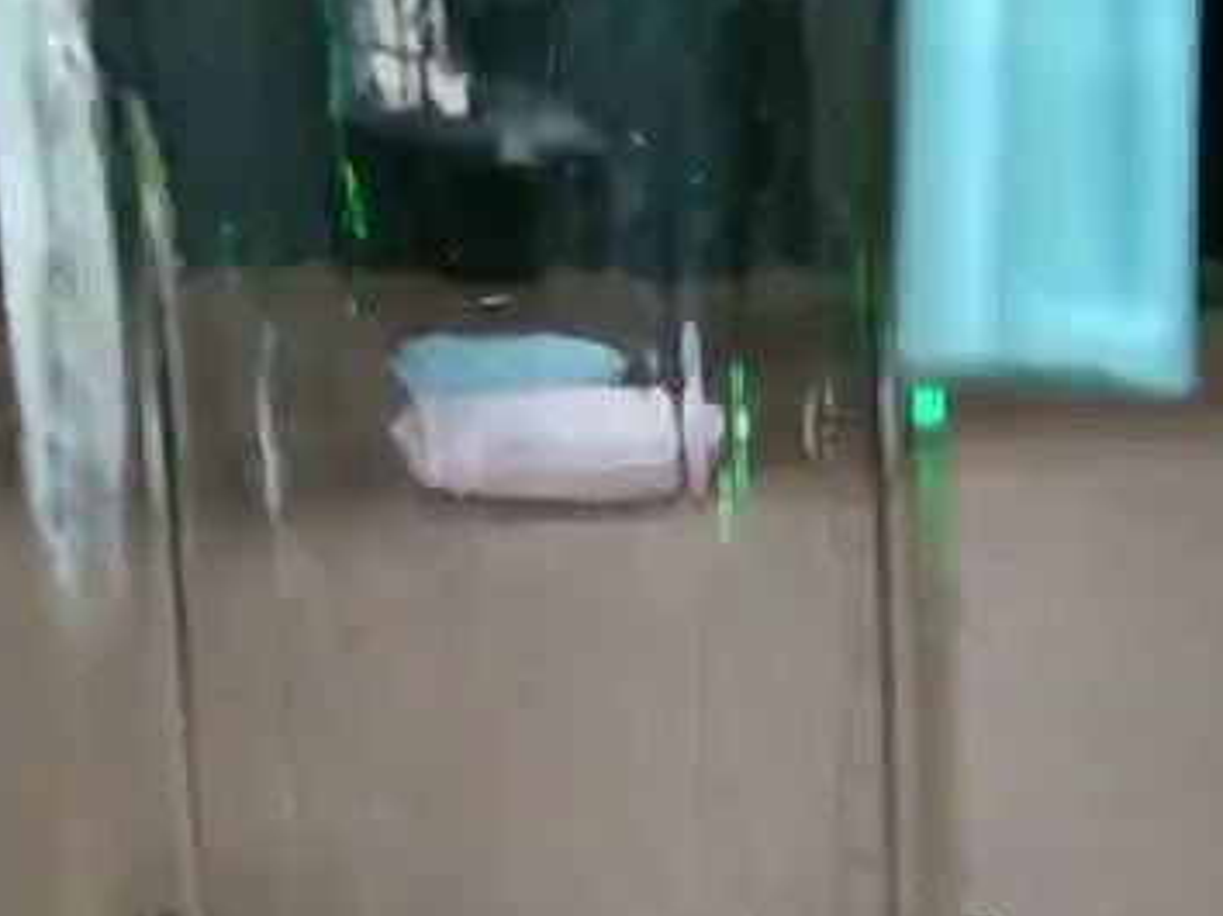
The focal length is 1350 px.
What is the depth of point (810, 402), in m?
0.105
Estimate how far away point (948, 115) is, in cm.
8.2
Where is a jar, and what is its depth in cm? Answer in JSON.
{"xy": [485, 478], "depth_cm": 10.2}
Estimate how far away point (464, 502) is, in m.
0.104
